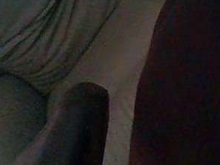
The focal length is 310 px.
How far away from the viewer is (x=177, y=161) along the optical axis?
7.2cm

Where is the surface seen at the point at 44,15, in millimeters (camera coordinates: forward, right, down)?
(845, -177, -183)

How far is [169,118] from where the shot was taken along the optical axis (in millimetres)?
75

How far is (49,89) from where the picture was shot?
927mm

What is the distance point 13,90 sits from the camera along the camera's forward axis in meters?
0.91

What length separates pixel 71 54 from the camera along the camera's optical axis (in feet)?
2.87

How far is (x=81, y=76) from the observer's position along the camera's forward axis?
830mm

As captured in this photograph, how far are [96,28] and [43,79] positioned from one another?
21.7 centimetres

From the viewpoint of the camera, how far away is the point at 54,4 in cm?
84.3

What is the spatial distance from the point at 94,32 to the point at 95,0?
0.09 meters

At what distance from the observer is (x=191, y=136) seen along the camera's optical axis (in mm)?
70

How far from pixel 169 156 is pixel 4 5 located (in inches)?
33.23

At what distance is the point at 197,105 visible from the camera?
0.07 m

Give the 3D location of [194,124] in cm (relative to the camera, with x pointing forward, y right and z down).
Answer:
(7.0, 2.0, 1.0)

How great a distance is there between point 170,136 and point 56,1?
0.82 meters

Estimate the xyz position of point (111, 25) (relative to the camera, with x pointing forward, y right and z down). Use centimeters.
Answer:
(82.9, 0.4, -15.6)
